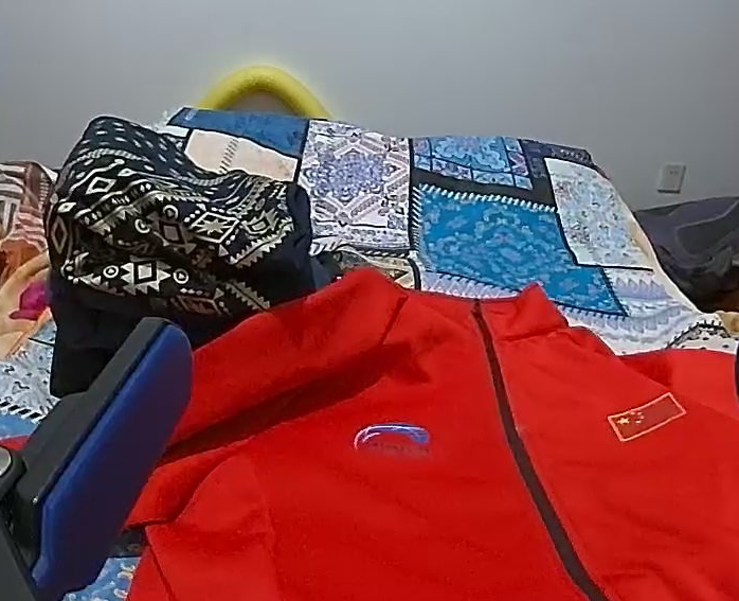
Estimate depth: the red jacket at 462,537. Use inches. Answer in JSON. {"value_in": 15.9}
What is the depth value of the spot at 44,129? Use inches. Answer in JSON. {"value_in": 64.2}
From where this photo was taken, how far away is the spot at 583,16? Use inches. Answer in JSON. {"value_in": 62.0}
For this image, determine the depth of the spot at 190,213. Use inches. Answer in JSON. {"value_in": 17.7}
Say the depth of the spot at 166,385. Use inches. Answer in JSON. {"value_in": 4.5}
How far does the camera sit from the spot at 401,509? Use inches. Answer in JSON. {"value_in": 17.0}
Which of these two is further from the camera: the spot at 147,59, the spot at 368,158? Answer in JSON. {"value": "spot at 147,59"}
